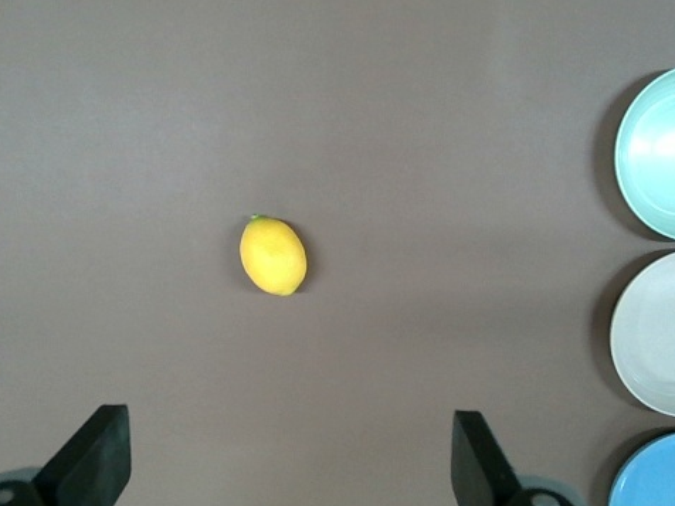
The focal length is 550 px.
the lemon at (275, 257) distance from viewpoint:
578 millimeters
camera-to-spot at pixel (562, 36) distance:
611 millimeters
measured distance the spot at pixel (562, 36) to the lemon at (275, 257):
405 millimeters
measured distance the spot at pixel (129, 397) to the spot at pixel (112, 481):
542 millimeters
depth reading for the spot at pixel (129, 397):
640 millimeters
point-to-point distance the spot at pixel (162, 438)–the spot at pixel (382, 80):
486 millimeters
depth to the spot at pixel (112, 481):
142 millimeters
